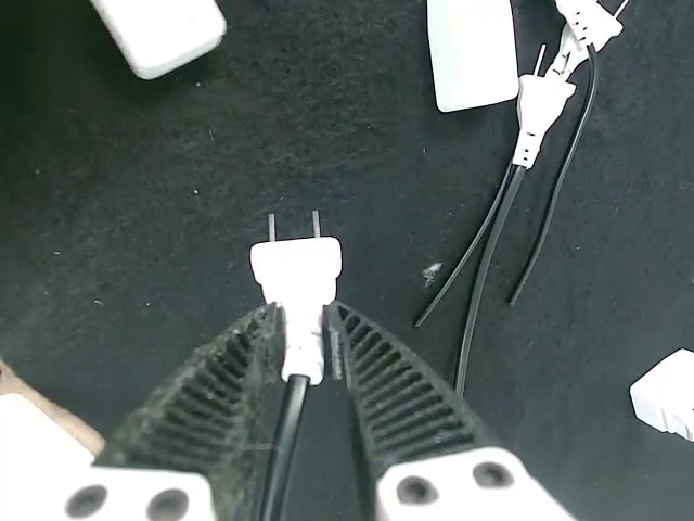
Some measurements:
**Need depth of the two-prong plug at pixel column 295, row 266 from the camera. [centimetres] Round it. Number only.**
14

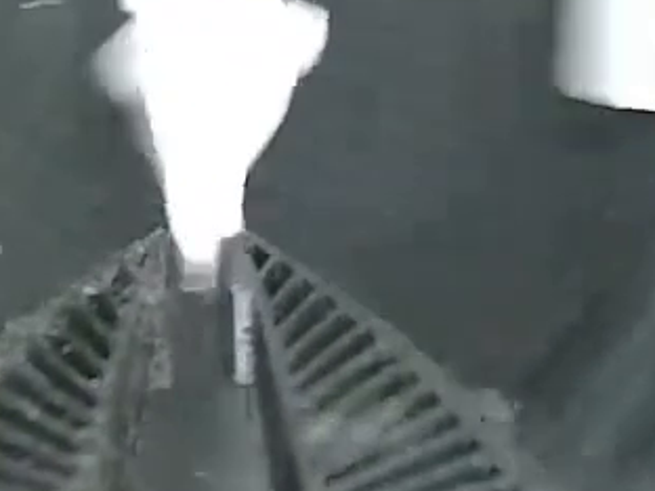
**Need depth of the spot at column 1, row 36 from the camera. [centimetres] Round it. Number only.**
16

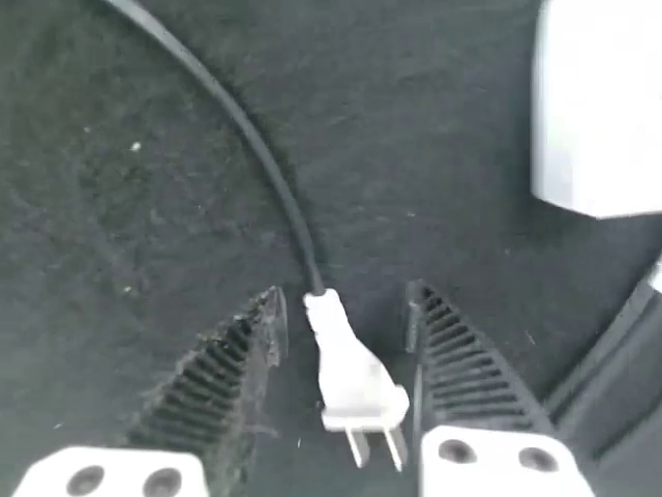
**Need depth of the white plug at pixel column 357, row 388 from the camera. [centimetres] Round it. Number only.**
13

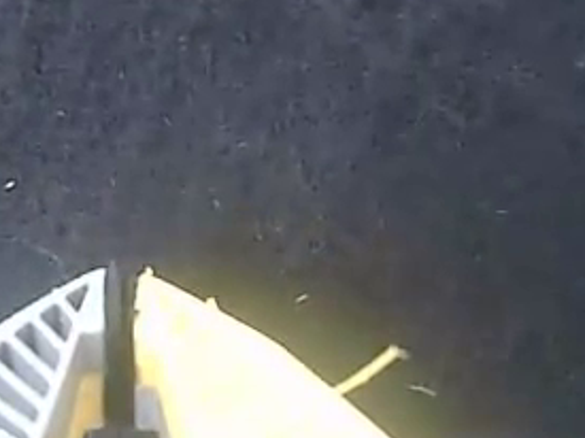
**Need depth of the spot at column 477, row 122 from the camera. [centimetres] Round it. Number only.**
15

